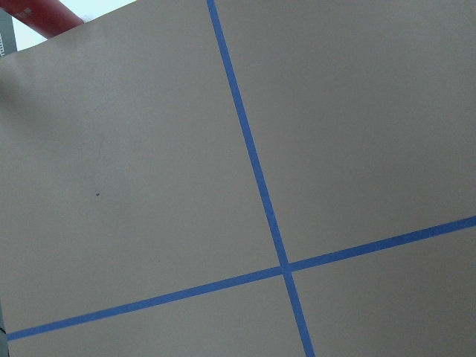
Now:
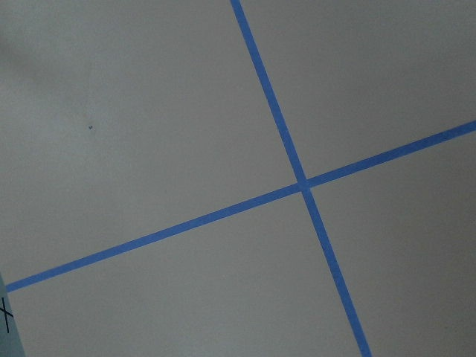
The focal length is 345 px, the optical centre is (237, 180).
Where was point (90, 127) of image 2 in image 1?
[97, 194]
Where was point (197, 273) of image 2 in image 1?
[181, 342]
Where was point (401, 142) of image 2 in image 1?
[378, 237]
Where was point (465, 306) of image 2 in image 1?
out of view
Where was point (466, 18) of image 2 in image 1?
[444, 127]
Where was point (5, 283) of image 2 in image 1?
[9, 331]
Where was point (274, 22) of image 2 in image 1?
[268, 116]
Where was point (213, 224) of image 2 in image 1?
[199, 297]
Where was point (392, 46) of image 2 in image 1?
[374, 147]
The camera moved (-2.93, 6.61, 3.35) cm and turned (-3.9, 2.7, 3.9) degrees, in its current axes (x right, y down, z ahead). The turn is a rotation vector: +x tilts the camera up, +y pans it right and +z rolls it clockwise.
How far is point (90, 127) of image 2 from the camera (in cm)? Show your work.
Match in image 1: (97, 194)
Lens distortion: small
With the camera's turn undone = (97, 194) rotated by (3.9, -2.7, -3.9) degrees = (78, 181)
Parallax in y = 181 − 127 = 54 px
Pixels from centre = 181 − 180 = 1 px
Depth = (focal length × move down − pixels from centre × move ahead) / parallax = (345 × 6.61 − 1 × 3.35) / 54 = (2280.45 − 3.35) / 54 = 2277.1 / 54 = 42.2 cm
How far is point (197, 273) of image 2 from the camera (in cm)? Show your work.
Match in image 1: (181, 342)
Lens distortion: small
With the camera's turn undone = (181, 342) rotated by (3.9, -2.7, -3.9) degrees = (176, 319)
Parallax in y = 319 − 273 = 46 px
Pixels from centre = 319 − 180 = 139 px
Depth = (focal length × move down − pixels from centre × move ahead) / parallax = (345 × 6.61 − 139 × 3.35) / 46 = (2280.45 − 465.65) / 46 = 1814.8 / 46 = 39.5 cm
